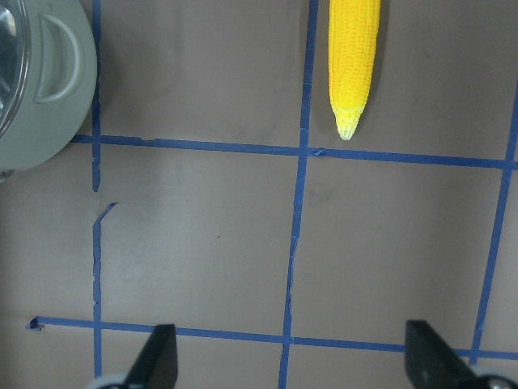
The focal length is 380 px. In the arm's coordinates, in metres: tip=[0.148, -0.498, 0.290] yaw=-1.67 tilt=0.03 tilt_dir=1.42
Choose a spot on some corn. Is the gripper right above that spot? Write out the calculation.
Corn: pixel (353, 18)
Spot straight below the gripper: (280, 219)
Offset right in the picture ≈ 0.073 m
Offset up in the picture ≈ 0.206 m
Picture right, in the arm's axes = (cos(yaw), sin(yaw)) = (cos(-1.67), sin(-1.67)) = (-0.099, -0.995)
Picture up, in the arm's axes = (-sin(yaw), cos(yaw)) = (0.995, -0.099)
Move = offset right × picture right + offset up × picture up = 0.073 × (-0.099, -0.995) + 0.206 × (0.995, -0.099) = (0.198, -0.093) m
Goal = tip + move = (0.148, -0.498) + (0.198, -0.093) = (0.346, -0.591) m
Distance to move = √(0.198² + (-0.093)²) = 0.219 m
Lined up (within 0.02 m)? 0.219 ≥ 0.02, so no
